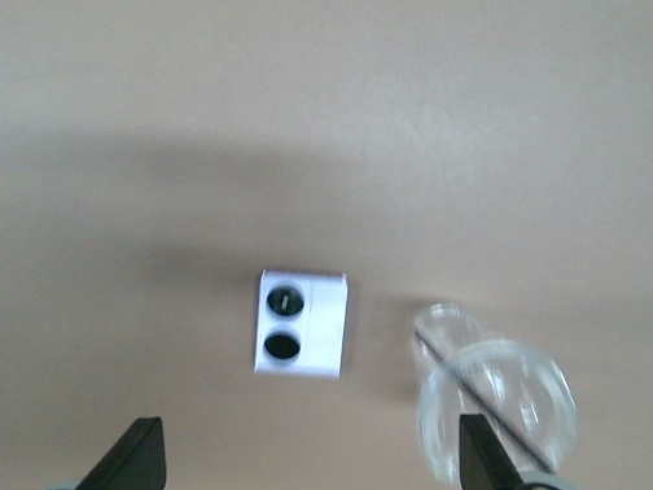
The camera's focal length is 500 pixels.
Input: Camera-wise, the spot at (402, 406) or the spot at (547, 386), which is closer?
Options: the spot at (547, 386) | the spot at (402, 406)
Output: the spot at (547, 386)
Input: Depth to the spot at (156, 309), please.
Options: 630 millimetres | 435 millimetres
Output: 435 millimetres
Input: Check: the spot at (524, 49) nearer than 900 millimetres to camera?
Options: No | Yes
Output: Yes
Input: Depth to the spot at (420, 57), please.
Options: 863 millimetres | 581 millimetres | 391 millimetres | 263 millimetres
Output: 391 millimetres
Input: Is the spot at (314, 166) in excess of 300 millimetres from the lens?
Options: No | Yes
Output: Yes
